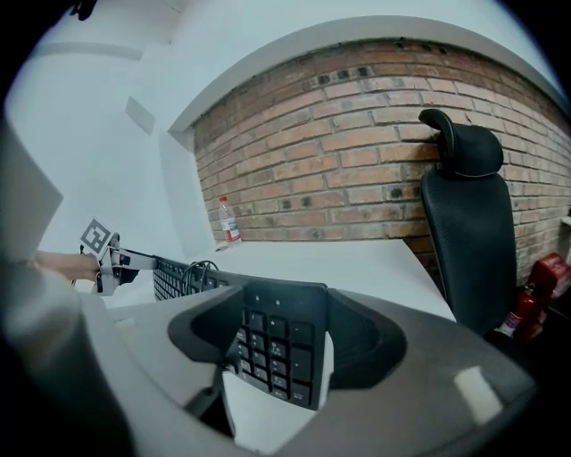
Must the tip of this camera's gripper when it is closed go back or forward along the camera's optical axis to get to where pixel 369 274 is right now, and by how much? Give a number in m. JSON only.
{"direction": "forward", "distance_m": 0.148}

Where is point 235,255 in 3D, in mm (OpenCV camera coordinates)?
(-193, 122, 492)

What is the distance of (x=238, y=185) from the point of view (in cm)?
56.2

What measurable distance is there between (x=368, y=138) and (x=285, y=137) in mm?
267

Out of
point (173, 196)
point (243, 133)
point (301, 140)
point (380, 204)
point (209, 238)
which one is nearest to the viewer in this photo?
point (380, 204)

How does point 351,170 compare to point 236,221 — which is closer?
point 351,170

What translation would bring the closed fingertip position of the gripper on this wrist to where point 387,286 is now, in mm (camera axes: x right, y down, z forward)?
(201, 66, 101)

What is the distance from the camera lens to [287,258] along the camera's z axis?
406 millimetres

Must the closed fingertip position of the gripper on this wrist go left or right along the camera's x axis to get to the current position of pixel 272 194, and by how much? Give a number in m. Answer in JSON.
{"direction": "left", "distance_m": 0.042}

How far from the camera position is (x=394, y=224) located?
356mm

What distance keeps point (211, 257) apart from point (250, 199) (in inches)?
11.45

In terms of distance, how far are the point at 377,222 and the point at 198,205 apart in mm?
838

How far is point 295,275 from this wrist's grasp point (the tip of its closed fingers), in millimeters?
222

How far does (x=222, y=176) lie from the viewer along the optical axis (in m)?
0.589

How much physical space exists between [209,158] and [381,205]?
775mm

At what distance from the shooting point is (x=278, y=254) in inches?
17.39

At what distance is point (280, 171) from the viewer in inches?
18.40

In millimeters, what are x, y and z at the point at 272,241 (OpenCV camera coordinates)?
(-55, 75, 567)

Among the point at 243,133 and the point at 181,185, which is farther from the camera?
the point at 181,185

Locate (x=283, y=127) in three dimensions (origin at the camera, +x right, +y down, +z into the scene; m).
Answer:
(-0.008, -0.340, 0.416)

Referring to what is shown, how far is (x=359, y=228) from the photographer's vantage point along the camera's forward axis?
40.8cm

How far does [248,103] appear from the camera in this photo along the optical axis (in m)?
0.434

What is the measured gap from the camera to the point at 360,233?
410mm

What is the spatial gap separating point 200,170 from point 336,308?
0.842 m

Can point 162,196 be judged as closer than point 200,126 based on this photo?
Yes

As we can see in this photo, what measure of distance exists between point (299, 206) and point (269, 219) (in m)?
0.137

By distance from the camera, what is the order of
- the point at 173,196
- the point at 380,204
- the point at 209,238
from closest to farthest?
the point at 380,204 < the point at 173,196 < the point at 209,238
